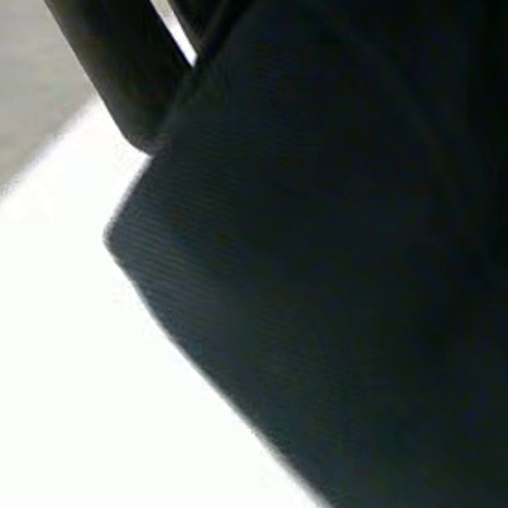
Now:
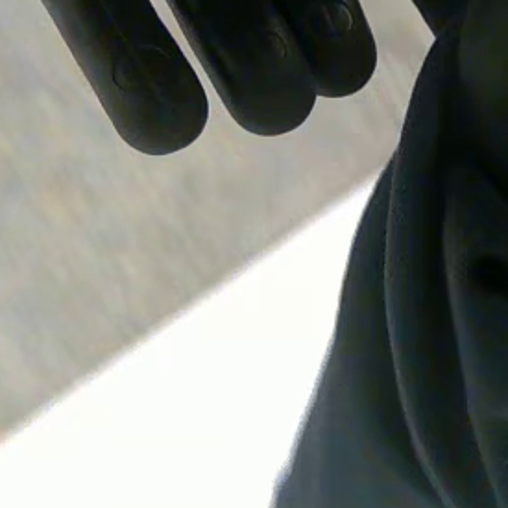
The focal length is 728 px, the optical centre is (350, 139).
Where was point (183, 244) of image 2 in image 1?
[5, 89]
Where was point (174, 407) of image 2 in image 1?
[23, 264]
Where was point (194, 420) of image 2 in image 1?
[47, 268]
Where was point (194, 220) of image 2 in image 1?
[12, 57]
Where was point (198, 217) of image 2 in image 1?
[15, 52]
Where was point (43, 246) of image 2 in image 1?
out of view
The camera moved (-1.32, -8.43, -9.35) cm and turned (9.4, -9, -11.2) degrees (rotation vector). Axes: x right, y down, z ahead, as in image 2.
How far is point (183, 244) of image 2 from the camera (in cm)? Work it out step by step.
Match in image 1: (5, 89)
Lens distortion: small
With the camera's turn undone = (5, 89) rotated by (-9.4, 9, 11.2) degrees = (141, 156)
Disparity in y = 156 - 244 = -88 px
Pixels from centre = 156 - 139 = 17 px
Depth = (focal length × move down - pixels from centre × move ahead) / disparity = (728 × (-8.43) - 17 × (-9.35)) / (-88) = (-6137.04 - (-158.95)) / (-88) = -5978.09 / (-88) = 67.9 cm
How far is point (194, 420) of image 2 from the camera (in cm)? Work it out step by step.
Match in image 1: (47, 268)
Lens distortion: small
With the camera's turn undone = (47, 268) rotated by (-9.4, 9, 11.2) degrees = (135, 334)
Disparity in y = 334 - 420 = -86 px
Pixels from centre = 334 - 139 = 195 px
Depth = (focal length × move down - pixels from centre × move ahead) / disparity = (728 × (-8.43) - 195 × (-9.35)) / (-86) = (-6137.04 - (-1823.25)) / (-86) = -4313.79 / (-86) = 50.2 cm
